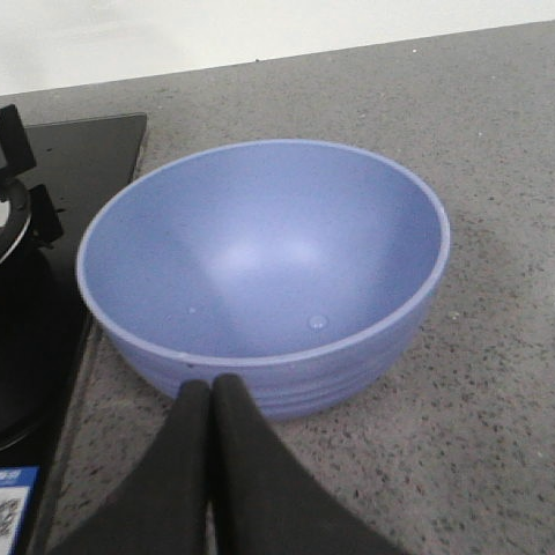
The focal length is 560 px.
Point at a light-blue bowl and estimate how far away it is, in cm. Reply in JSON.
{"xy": [276, 263], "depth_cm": 30.8}
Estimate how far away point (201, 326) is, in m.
0.289
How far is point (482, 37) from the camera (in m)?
0.542
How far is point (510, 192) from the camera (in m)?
0.351
